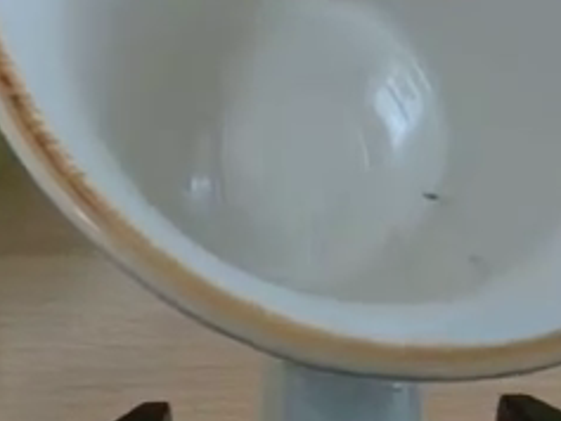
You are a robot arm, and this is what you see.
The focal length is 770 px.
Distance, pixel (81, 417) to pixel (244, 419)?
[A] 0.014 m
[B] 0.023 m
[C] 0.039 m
C
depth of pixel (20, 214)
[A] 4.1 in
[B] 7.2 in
B
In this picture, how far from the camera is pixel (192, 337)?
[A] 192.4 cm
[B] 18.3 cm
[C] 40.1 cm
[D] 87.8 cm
B
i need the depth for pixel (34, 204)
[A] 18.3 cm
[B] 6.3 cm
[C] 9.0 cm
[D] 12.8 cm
A
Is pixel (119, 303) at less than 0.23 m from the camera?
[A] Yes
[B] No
A
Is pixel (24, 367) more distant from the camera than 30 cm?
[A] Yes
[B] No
B
